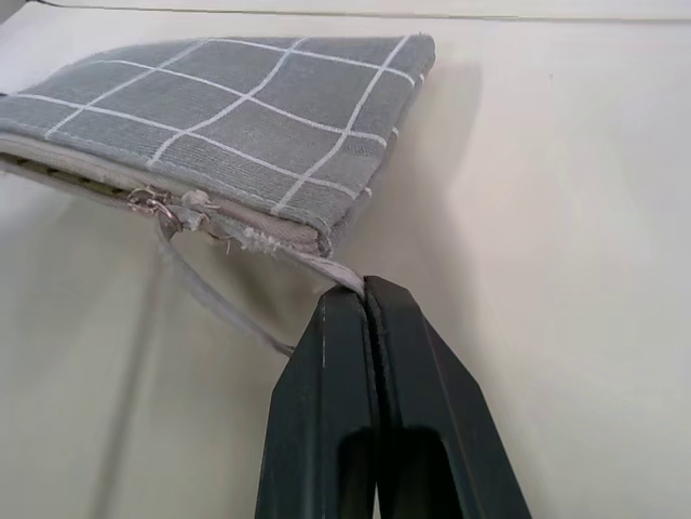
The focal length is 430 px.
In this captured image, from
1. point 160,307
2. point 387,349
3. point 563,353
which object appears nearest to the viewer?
point 387,349

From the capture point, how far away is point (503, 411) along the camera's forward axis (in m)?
0.10

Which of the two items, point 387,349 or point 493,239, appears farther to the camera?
point 493,239

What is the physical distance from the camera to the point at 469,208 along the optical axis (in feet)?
0.45

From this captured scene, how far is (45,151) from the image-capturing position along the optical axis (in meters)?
0.12

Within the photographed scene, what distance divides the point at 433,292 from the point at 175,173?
77 mm

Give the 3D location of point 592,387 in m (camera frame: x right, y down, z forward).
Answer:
(0.058, 0.029, 0.096)

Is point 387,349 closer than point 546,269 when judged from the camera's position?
Yes

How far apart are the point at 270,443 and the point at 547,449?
6.5 centimetres

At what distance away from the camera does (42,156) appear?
0.396 ft

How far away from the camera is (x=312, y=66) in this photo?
16.1 cm

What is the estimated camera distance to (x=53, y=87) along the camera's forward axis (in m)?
0.15

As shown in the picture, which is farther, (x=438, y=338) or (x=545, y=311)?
(x=545, y=311)

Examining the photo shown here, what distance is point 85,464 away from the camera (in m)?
0.12

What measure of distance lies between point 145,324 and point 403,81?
0.13 m

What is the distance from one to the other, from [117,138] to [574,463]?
140 mm

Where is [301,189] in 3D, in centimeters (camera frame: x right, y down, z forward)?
(-0.9, -1.7, 10.7)

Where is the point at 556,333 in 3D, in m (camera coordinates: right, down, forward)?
(0.055, 0.019, 0.106)

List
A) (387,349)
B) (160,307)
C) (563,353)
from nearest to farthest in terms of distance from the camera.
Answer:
1. (387,349)
2. (563,353)
3. (160,307)

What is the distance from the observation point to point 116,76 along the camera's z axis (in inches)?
6.05

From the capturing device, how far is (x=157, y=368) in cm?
13.5

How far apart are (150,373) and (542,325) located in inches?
4.60

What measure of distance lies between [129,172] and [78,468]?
0.288 ft
